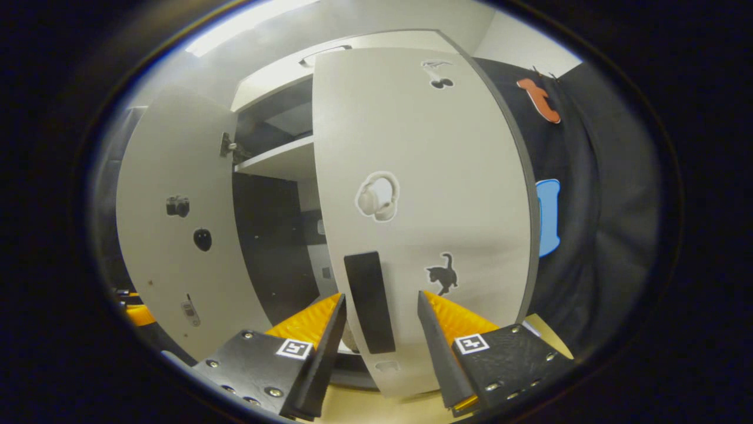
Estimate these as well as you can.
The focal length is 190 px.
- What's the headphone sticker at (377, 193)'s width in inches?
- approximately 1.7 in
- distance camera the headphone sticker at (377, 193)
(in inches)
- approximately 7.8 in
